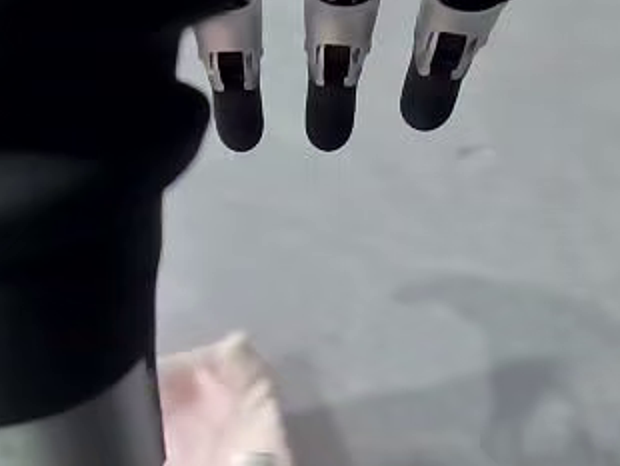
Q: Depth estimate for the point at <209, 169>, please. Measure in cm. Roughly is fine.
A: 35cm
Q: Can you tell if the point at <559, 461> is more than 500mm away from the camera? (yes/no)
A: No
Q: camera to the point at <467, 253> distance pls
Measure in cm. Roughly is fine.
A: 40cm
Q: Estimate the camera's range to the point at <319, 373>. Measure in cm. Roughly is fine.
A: 34cm
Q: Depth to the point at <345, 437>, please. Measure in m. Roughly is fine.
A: 0.33m
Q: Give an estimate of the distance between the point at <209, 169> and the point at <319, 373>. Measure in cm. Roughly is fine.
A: 13cm
